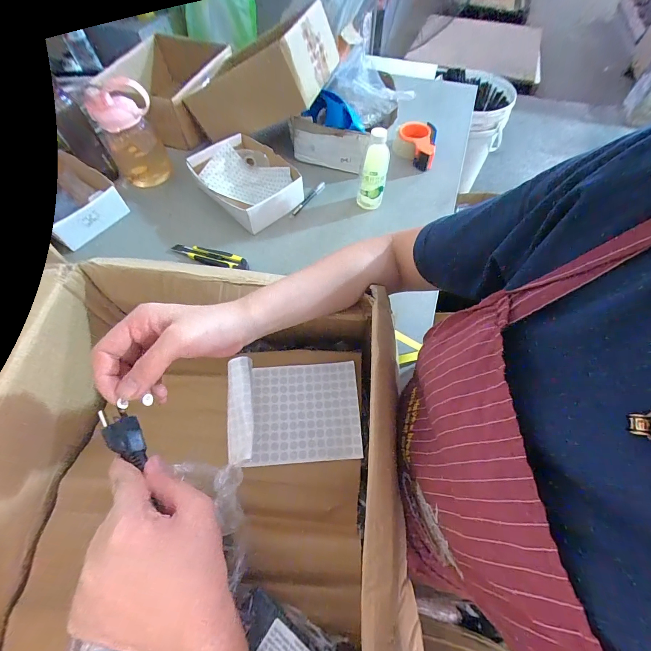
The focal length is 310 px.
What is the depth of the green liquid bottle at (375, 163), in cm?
66.8
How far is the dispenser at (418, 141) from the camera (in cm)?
81.9
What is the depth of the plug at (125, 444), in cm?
26.8
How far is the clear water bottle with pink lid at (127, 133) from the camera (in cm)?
72.8
